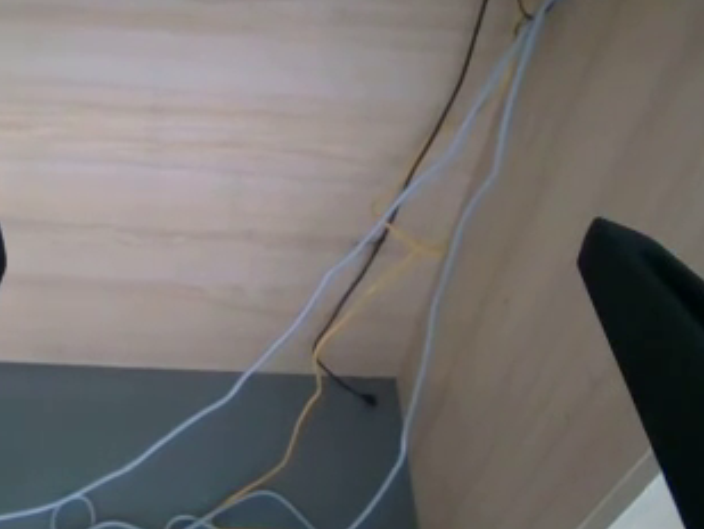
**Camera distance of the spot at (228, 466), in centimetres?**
Depth: 114.9 centimetres.

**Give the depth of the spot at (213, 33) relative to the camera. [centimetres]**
Looks like 82.8 centimetres.

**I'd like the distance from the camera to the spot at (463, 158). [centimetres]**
Roughly 97.2 centimetres from the viewpoint.

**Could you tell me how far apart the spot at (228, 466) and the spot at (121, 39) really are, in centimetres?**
They're about 65.5 centimetres apart.

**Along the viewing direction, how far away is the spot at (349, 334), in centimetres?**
Approximately 121.1 centimetres.

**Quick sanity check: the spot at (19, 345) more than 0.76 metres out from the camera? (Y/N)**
Y

